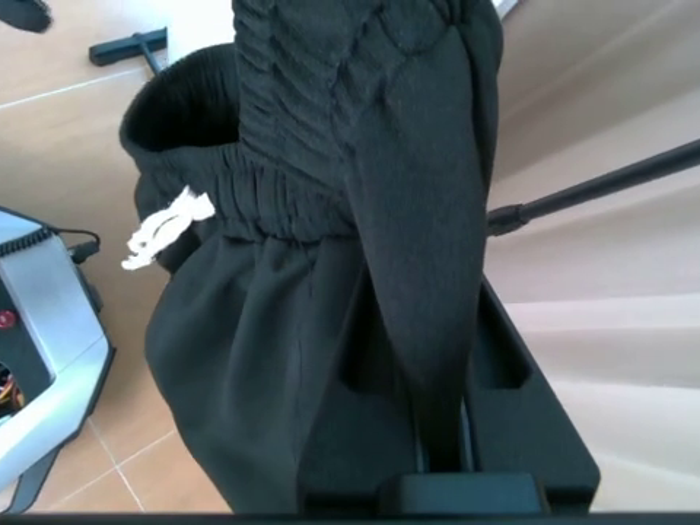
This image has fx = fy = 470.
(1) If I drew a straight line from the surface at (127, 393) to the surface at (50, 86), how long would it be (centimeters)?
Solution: Approximately 71.9 cm.
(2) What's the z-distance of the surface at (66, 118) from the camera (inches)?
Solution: Roughly 43.5 in from the viewpoint.
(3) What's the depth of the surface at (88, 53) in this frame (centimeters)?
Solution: Close to 114.4 cm.
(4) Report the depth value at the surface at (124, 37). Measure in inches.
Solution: Roughly 46.8 in from the viewpoint.
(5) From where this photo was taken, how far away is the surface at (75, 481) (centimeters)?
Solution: It's 99.2 cm away.
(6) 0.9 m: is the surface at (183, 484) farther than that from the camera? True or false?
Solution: True
